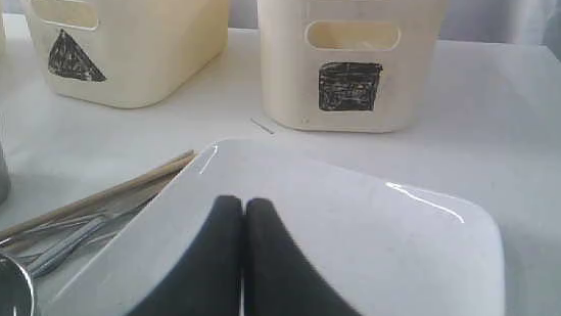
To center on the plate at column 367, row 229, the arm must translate right.
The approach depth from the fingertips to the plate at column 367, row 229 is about 0.20 meters.
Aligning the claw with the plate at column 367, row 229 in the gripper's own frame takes 0.09 meters to the right and 0.14 meters down.
